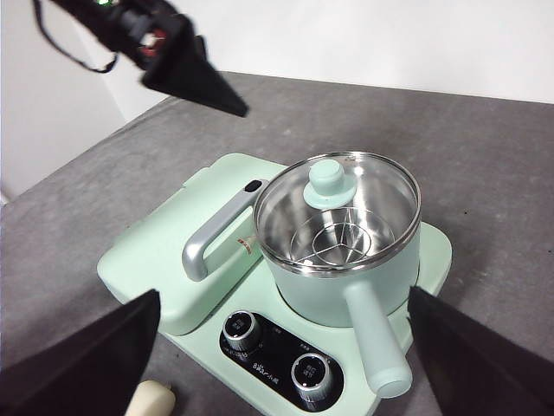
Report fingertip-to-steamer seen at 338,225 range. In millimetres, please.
269 mm away.
